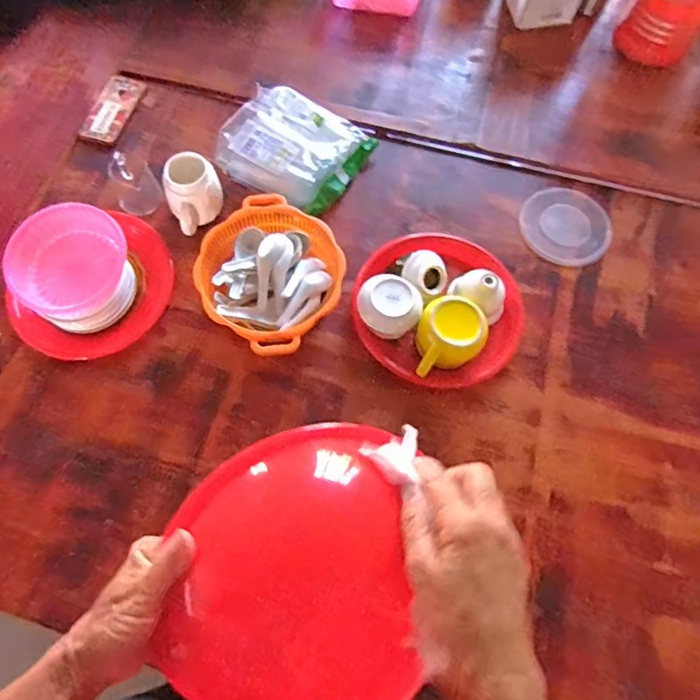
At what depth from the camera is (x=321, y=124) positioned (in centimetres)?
87.3

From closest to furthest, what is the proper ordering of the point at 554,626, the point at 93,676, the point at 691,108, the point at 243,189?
1. the point at 93,676
2. the point at 554,626
3. the point at 243,189
4. the point at 691,108

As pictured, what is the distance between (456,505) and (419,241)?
576mm

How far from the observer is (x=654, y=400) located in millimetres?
810

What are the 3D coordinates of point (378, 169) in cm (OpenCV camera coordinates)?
(4.8, -31.9, 91.4)

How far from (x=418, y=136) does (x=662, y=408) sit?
1.910 feet

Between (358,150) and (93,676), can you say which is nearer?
(93,676)

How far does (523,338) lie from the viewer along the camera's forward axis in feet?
2.691

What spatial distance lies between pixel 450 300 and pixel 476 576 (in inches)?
19.13

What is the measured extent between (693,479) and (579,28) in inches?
34.40

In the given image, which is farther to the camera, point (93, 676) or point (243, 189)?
point (243, 189)

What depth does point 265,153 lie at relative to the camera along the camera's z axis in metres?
0.848

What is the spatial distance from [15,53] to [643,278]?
4.175ft

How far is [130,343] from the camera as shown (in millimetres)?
781

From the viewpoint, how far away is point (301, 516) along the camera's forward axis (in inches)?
16.14

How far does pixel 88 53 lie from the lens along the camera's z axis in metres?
0.968

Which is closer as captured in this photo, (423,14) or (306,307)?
(306,307)

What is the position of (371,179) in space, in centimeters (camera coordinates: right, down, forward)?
(3.5, -29.9, 90.9)

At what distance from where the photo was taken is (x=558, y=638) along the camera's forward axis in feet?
2.340

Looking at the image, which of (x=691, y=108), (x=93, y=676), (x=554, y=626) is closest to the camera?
(x=93, y=676)

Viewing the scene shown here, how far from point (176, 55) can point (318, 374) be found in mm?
709

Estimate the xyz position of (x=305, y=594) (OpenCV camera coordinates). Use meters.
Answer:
(-0.035, 0.184, 0.402)

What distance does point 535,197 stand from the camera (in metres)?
0.910
